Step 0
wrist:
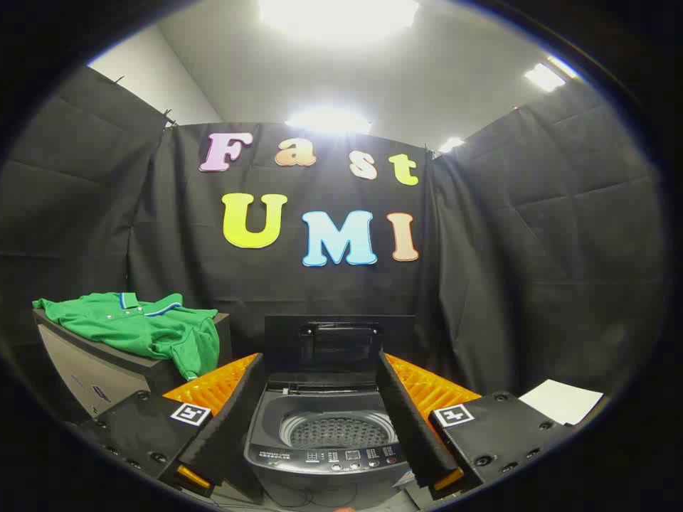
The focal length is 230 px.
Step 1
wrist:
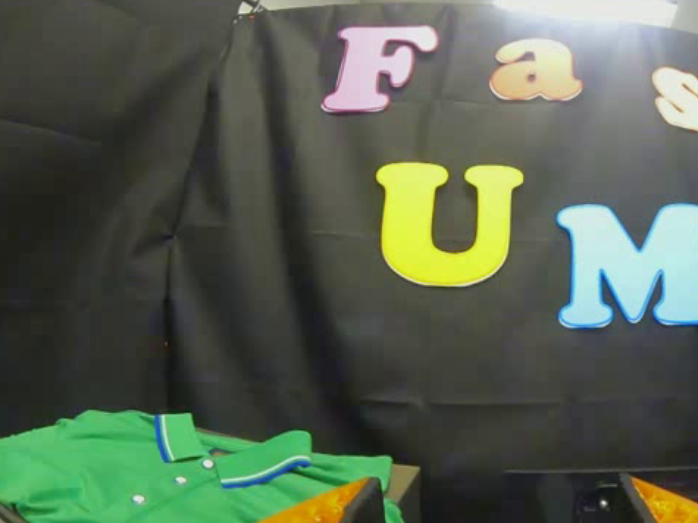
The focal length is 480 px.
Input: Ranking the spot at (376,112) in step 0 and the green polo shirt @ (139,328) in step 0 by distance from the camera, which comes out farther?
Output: The spot at (376,112) in step 0, by depth.
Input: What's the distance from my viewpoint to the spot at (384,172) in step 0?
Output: Approximately 1.34 m.
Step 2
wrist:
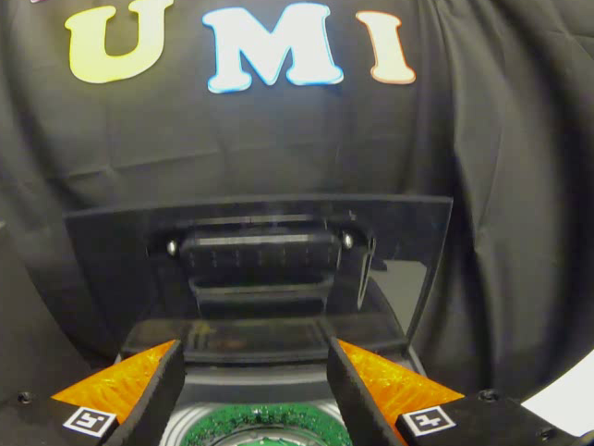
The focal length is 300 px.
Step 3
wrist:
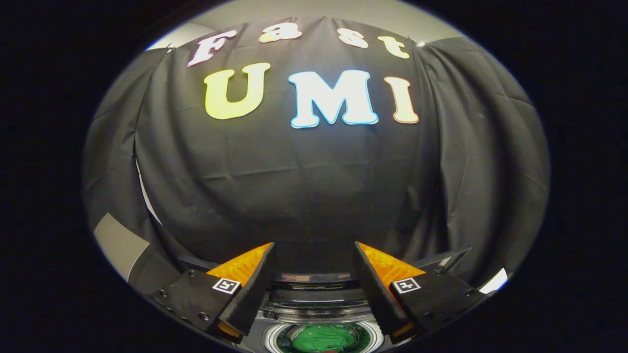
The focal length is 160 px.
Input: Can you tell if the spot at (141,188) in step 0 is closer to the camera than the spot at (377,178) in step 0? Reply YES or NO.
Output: YES
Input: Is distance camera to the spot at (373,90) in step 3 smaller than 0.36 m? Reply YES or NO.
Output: NO
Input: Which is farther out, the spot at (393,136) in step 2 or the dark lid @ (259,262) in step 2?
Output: Farther: the spot at (393,136) in step 2
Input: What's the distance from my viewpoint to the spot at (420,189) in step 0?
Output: I'd estimate 1.37 m.
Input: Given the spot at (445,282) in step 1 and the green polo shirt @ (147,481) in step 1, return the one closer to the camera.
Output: Should be the green polo shirt @ (147,481) in step 1.
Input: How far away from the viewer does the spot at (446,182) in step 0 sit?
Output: Estimated at 1.33 m.
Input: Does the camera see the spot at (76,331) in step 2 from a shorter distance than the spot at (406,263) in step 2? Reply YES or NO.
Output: NO
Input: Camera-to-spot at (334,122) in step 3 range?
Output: It's about 0.62 m away.
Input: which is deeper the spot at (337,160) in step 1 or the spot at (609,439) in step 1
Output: The farther one is the spot at (337,160) in step 1.
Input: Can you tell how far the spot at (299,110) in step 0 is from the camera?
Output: 2.45 m or so.
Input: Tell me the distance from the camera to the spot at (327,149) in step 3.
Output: Around 0.66 m.
